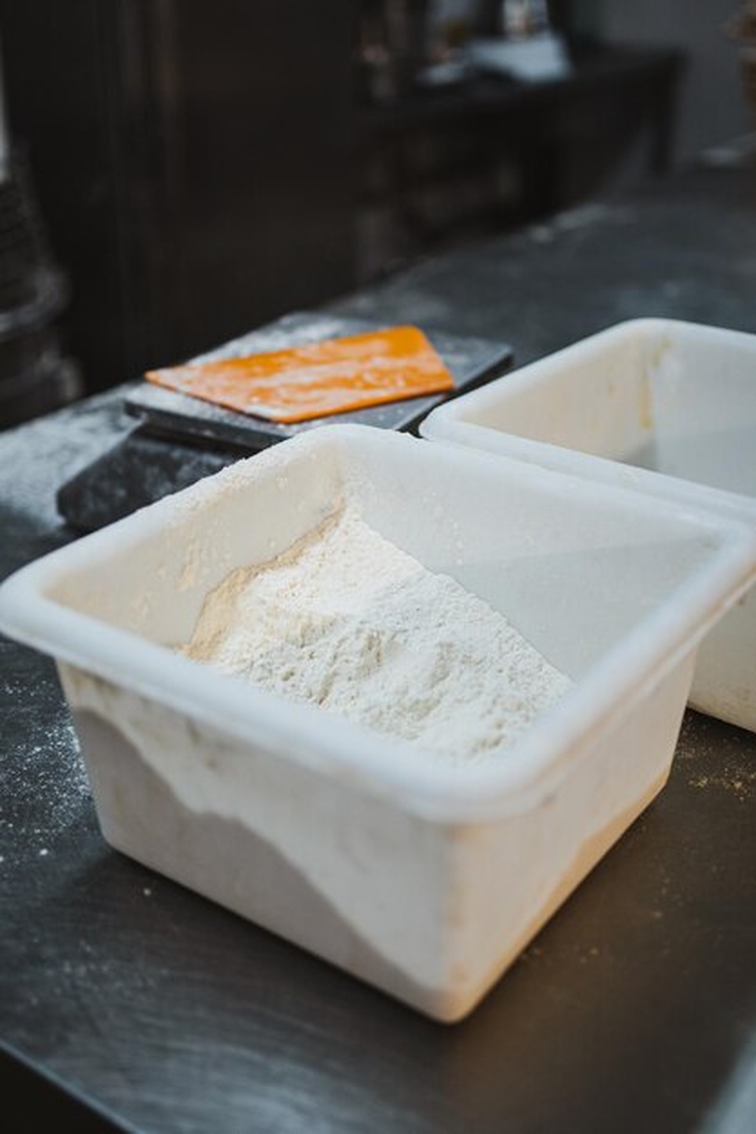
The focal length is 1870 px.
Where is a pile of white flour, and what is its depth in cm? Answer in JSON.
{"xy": [378, 642], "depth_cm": 105.8}
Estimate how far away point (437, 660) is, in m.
1.04
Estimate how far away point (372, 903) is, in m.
0.93
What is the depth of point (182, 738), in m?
0.95
